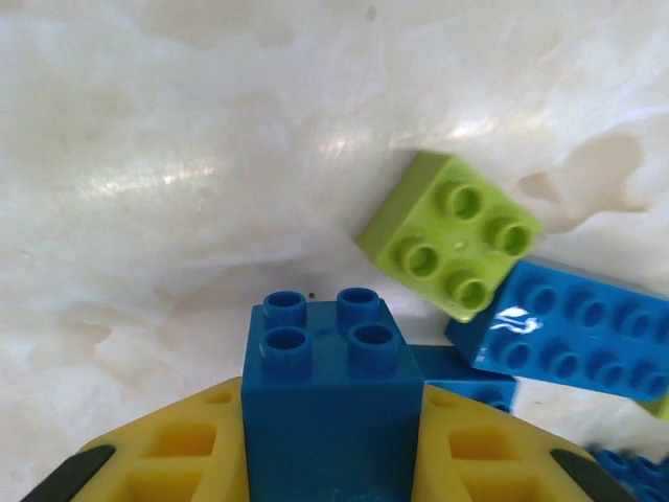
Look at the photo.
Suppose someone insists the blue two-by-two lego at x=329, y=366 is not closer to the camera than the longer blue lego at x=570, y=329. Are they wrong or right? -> wrong
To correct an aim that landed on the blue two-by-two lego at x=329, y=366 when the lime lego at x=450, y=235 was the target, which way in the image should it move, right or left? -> right
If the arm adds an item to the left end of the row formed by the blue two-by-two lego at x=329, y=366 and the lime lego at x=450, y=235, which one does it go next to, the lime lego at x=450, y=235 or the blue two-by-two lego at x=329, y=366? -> the blue two-by-two lego
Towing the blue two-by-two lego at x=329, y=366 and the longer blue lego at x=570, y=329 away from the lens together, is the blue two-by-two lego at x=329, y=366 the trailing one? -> yes
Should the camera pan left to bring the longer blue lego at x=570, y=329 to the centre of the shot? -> no
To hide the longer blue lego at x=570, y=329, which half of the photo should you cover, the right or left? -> right
